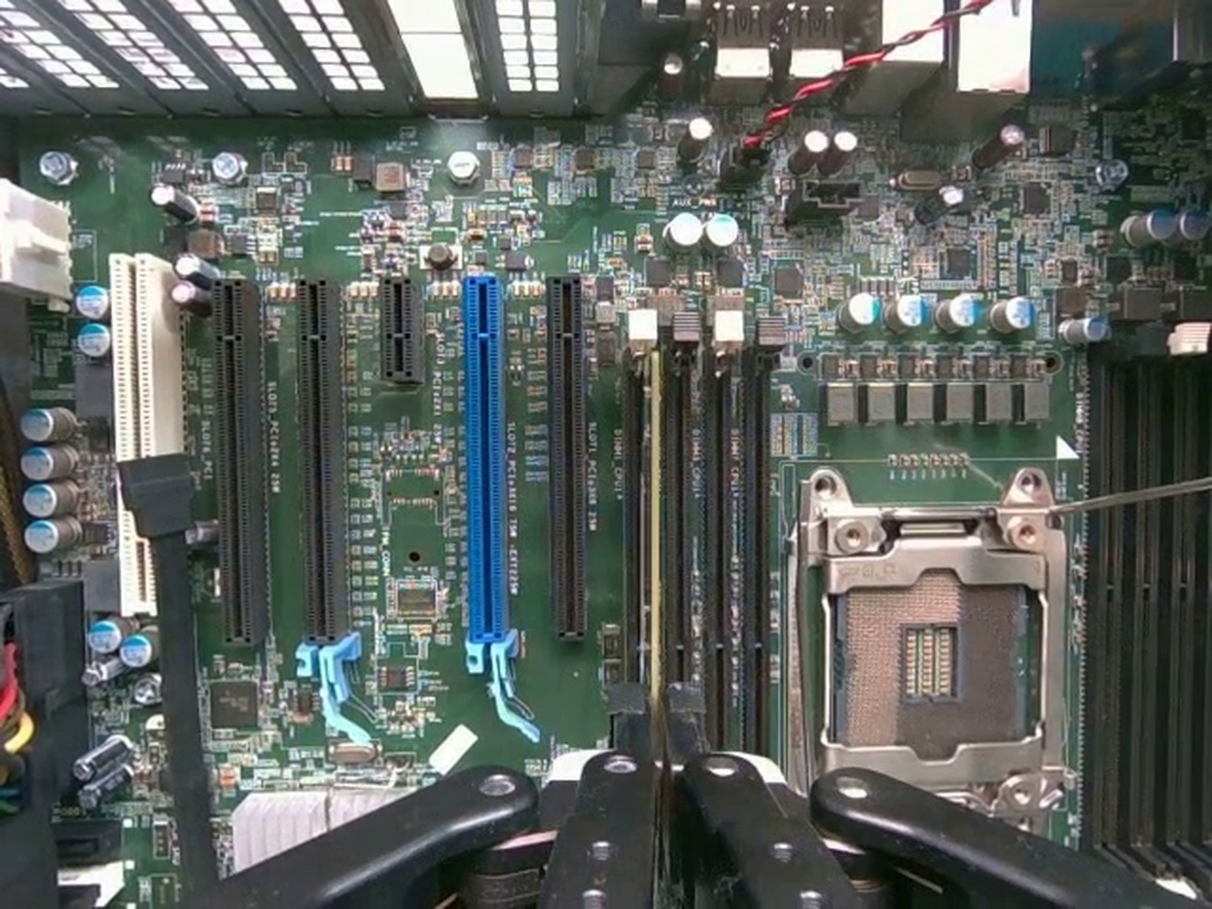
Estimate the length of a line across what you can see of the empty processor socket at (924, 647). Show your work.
Real span ≈ 6.8 cm
Edges: (820, 649), (1066, 645)
Apparent span = √((1066 - 820)² + (649 - 645)²) = 246 px
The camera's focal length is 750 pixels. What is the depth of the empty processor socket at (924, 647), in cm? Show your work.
Distance from the camera = focal length × real span / apparent span = 750 × 6.8 / 246 = 20.7 cm
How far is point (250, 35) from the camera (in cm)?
15.1
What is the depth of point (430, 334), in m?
0.191
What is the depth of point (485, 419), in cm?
18.4
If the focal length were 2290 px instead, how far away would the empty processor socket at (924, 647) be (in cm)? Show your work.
Distance from the camera = focal length × real span / apparent span = 2290 × 6.8 / 246 = 63.3 cm
